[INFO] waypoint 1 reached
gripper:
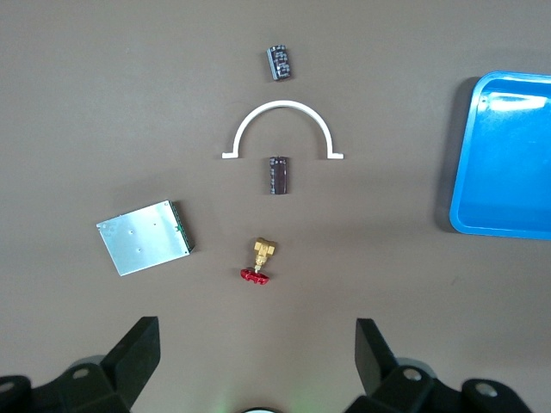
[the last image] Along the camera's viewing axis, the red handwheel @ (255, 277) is 572 mm out.
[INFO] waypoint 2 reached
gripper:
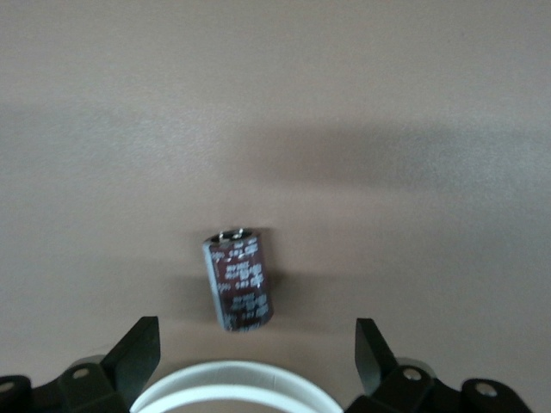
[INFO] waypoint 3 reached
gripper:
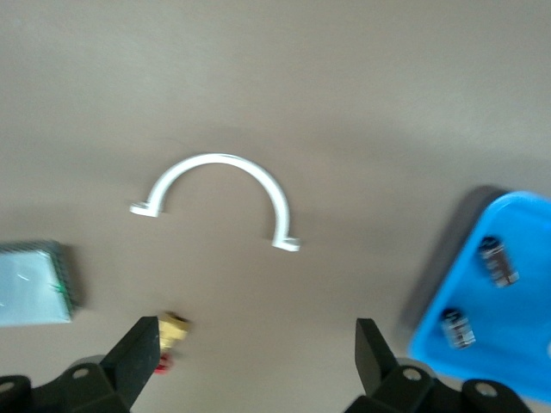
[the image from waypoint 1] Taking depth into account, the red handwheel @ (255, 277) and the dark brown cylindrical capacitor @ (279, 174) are 181 mm apart.
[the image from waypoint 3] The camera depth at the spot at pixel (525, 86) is 370 mm.
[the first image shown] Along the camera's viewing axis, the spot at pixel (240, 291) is 618 mm out.
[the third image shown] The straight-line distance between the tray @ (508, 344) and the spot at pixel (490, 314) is 62 mm.
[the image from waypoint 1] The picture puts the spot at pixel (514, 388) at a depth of 667 mm.
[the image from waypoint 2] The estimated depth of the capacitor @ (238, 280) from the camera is 162 mm.
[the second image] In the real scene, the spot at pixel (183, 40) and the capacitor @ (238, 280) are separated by 123 mm, point to point.
